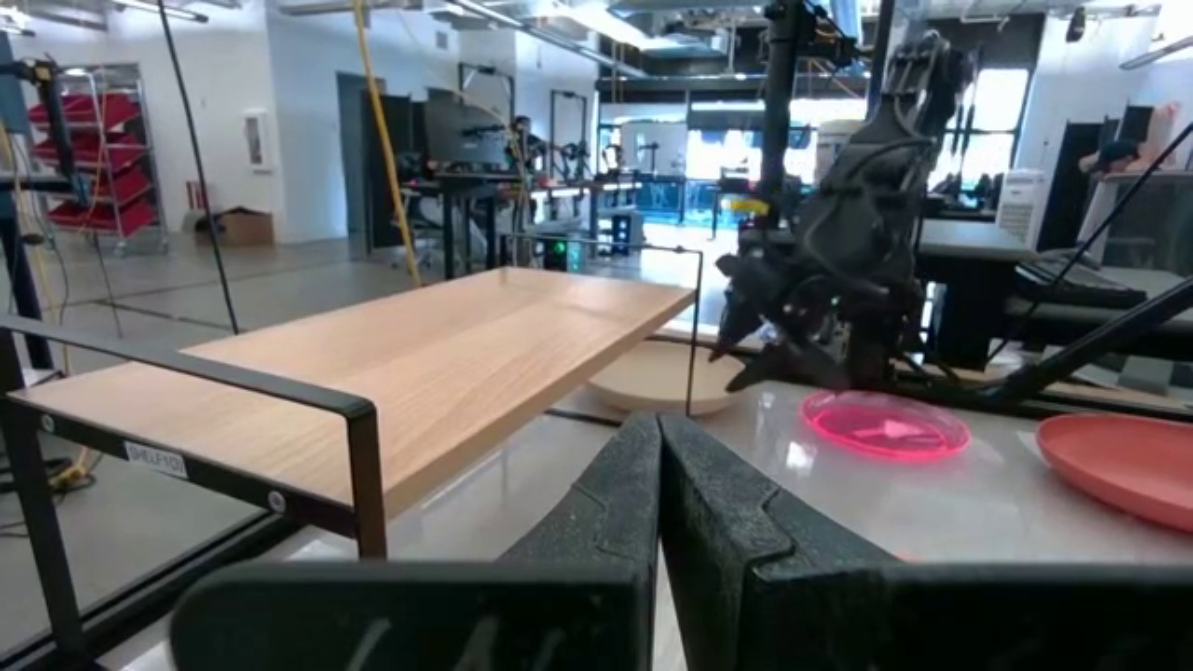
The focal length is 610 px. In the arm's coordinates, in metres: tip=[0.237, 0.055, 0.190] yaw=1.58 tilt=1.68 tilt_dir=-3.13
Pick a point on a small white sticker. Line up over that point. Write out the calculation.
Small white sticker: at (146, 455)
Where the gripper would land: (645, 669)
Offset right in the picture ≈ -0.176 m
Offset up in the picture ≈ 0.101 m
Picture right, in the arm's axes = (cos(yaw), sin(yaw)) = (cos(1.58), sin(1.58)) = (-0.009, 1.000)
Picture up, in the arm's axes = (-sin(yaw), cos(yaw)) = (-1.000, -0.009)
Move = offset right · picture right + offset up · picture up = -0.176 · (-0.009, 1.000) + 0.101 · (-1.000, -0.009) = (-0.099, -0.177) m
Target = tip + move = (0.237, 0.055) + (-0.099, -0.177) = (0.138, -0.122) m
Distance to move = √((-0.099)² + (-0.177)²) = 0.203 m
Lined up before the move (within 0.02 m)? 0.203 ≥ 0.02, so no
